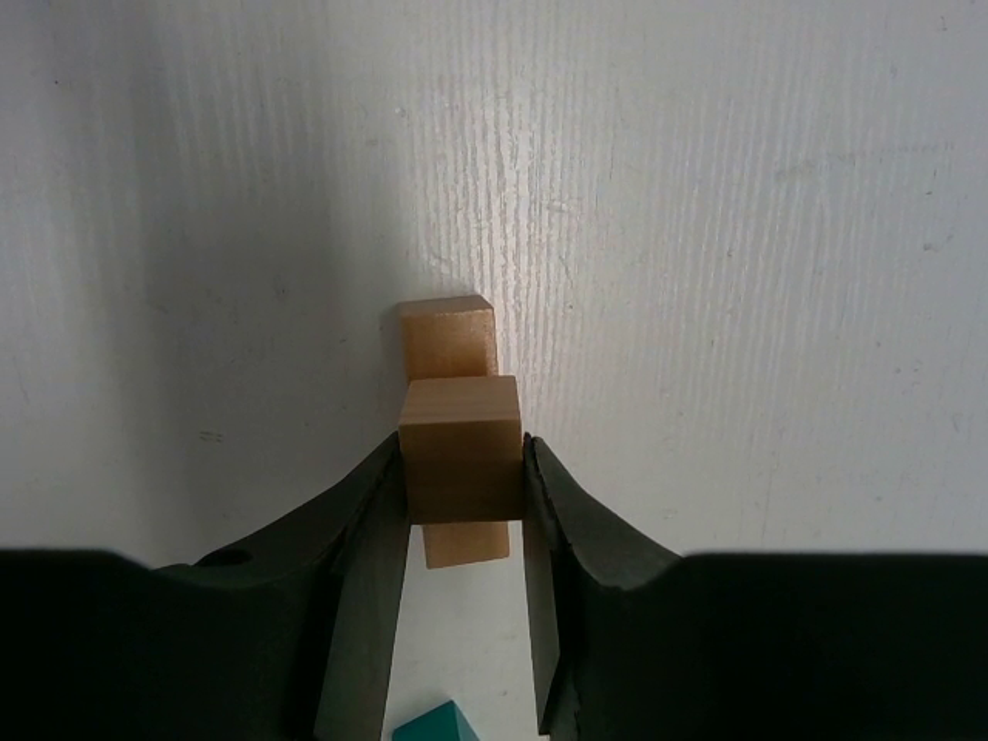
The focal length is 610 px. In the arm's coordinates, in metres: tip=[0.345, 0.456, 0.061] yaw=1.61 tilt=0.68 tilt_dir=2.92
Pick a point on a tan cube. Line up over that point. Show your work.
Tan cube: pixel (460, 423)
Going straight down, the gripper lands at: (468, 446)
Gap right in the image ≈ -0.005 m
Gap up in the image ≈ 0.013 m
Image right, in the arm's axes = (cos(yaw), sin(yaw)) = (cos(1.61), sin(1.61)) = (-0.039, 0.999)
Image up, in the arm's axes = (-sin(yaw), cos(yaw)) = (-0.999, -0.039)
Move = gap right × image right + gap up × image up = -0.005 × (-0.039, 0.999) + 0.013 × (-0.999, -0.039) = (-0.013, -0.006) m
Goal = tip + move = (0.345, 0.456) + (-0.013, -0.006) = (0.332, 0.450) m
Length of the move = √((-0.013)² + (-0.006)²) = 0.014 m
Already lined up (within 0.02 m)? 0.014 < 0.02, so yes
